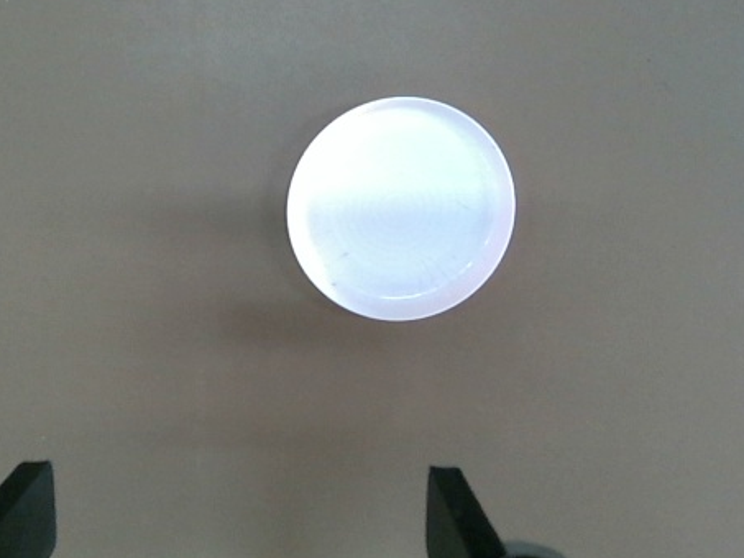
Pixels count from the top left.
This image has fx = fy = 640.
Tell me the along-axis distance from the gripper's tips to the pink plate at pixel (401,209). Roughly 36.7 cm.
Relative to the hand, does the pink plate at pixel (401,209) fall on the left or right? Right!
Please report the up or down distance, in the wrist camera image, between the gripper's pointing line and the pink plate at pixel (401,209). You need 5.1 cm up.
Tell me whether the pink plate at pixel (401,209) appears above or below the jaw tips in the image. In the image, the pink plate at pixel (401,209) is above the jaw tips.
